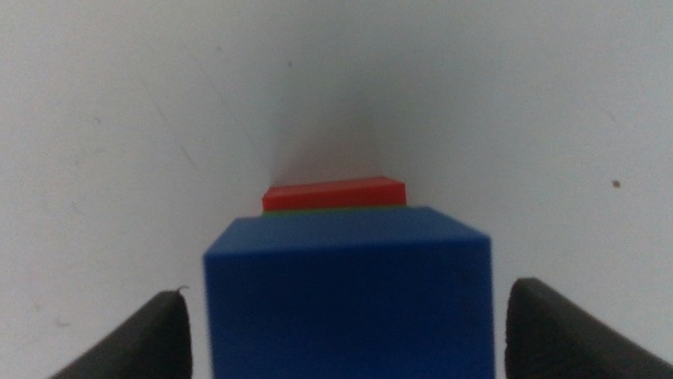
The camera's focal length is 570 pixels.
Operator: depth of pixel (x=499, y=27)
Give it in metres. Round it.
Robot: I'd say 0.24 metres.
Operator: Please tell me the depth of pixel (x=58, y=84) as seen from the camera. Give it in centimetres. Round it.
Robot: It's about 23 centimetres away.
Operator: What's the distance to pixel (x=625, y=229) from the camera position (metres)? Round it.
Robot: Approximately 0.24 metres.
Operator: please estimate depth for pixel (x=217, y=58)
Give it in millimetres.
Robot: That's 232 millimetres.
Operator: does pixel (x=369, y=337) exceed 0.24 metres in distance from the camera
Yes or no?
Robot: No.
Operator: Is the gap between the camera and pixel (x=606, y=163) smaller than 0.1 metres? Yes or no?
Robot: No.
